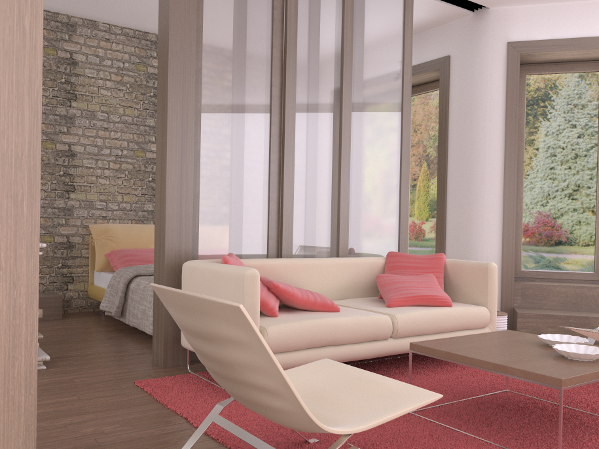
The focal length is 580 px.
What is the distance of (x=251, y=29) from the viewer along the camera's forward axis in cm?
446

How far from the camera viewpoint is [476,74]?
6.03 m

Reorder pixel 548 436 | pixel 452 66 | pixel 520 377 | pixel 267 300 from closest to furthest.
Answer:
pixel 520 377 → pixel 548 436 → pixel 267 300 → pixel 452 66

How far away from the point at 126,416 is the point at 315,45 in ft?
10.5

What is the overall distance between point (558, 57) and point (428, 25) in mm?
1394

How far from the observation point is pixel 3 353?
946 mm

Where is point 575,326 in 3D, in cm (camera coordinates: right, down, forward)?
(251, 93, 531)

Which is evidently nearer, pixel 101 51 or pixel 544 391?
pixel 544 391

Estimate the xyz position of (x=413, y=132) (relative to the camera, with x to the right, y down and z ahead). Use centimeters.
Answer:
(140, -113, 720)

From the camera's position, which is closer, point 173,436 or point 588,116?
point 173,436

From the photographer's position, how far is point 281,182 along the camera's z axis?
15.1ft

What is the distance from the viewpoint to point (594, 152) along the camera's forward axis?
19.7 ft

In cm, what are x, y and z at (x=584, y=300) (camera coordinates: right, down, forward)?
(277, 74, 566)

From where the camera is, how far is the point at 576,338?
312 centimetres

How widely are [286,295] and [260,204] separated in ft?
3.51

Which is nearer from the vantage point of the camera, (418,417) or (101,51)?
(418,417)

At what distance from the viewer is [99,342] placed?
475 cm

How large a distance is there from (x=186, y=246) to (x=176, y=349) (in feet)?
2.36

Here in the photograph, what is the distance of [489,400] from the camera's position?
334 centimetres

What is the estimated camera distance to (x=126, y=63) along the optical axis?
21.9 feet

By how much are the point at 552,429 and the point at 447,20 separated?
4.70 meters

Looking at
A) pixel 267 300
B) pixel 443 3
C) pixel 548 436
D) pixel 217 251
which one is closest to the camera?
pixel 548 436

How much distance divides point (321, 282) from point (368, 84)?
1.80 m
